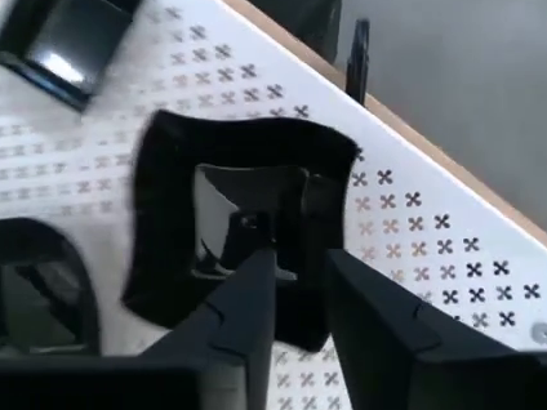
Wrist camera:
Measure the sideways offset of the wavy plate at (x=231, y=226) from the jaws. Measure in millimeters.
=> left 24
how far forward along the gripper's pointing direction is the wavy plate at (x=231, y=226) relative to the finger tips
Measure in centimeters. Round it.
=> 5
